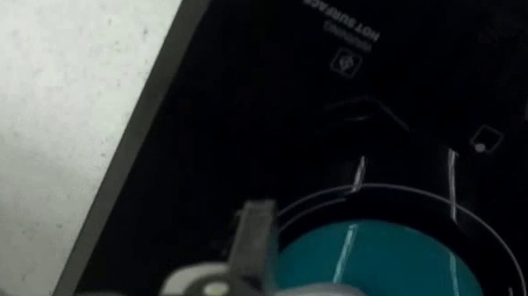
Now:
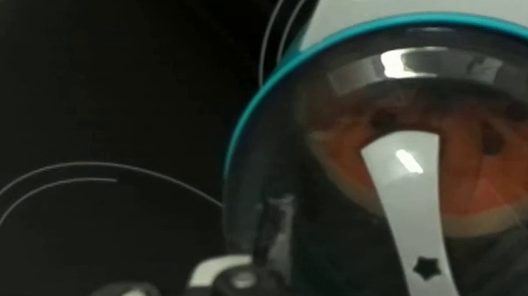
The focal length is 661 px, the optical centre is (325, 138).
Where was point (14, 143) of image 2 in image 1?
out of view
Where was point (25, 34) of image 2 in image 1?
out of view
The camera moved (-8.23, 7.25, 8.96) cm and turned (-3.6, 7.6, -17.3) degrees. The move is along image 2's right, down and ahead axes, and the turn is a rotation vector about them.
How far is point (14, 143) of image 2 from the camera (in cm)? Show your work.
Match in image 1: out of view, so can't triangulate
Estimated depth: about 29.8 cm
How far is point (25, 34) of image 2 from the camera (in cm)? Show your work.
Match in image 1: out of view, so can't triangulate
Estimated depth: about 26.8 cm
